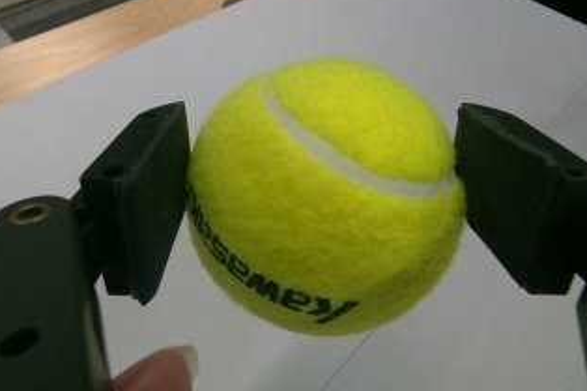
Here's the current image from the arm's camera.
Depth to the tennis ball, please.
Answer:
0.075 m
Width of the tennis ball please.
Answer:
0.060 m
